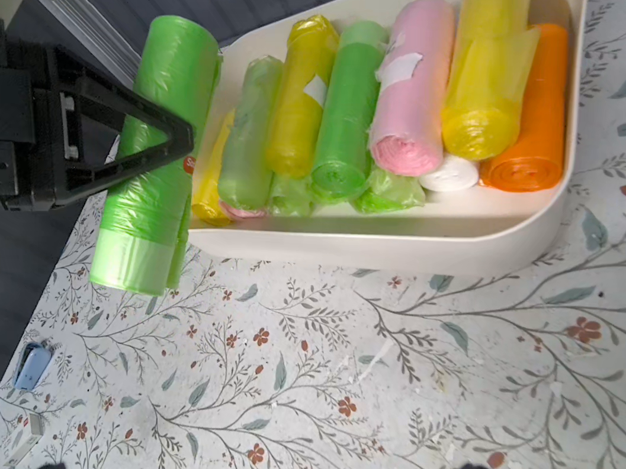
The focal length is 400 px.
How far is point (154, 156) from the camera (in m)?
0.203
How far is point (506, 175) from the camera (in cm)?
29.3
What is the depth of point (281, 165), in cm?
35.7
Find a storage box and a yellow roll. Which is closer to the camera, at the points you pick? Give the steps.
Storage box: pixel (491, 238), depth ≈ 22.8 cm
Yellow roll: pixel (313, 41), depth ≈ 37.8 cm
Depths: 22.8 < 37.8
Answer: storage box
